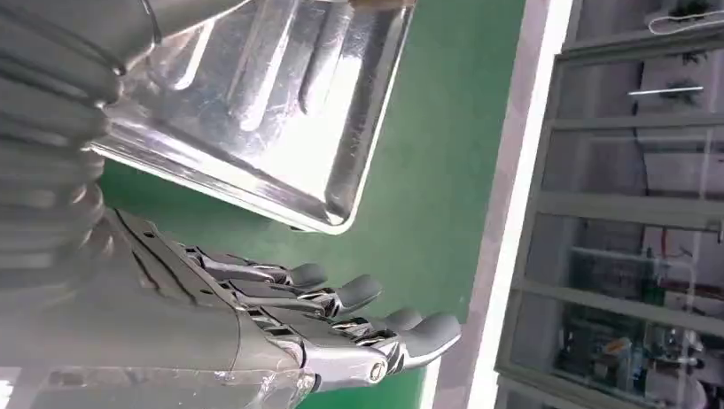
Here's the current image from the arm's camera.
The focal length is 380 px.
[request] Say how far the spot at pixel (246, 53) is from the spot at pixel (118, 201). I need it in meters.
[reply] ~0.126 metres
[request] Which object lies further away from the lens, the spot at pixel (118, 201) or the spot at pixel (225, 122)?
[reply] the spot at pixel (118, 201)
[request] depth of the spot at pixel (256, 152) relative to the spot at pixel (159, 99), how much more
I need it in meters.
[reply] ~0.039 metres
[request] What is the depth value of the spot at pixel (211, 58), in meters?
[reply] ~0.202 metres
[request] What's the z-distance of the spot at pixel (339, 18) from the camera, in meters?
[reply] ~0.264 metres
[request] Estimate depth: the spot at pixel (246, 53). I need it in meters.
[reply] ~0.217 metres
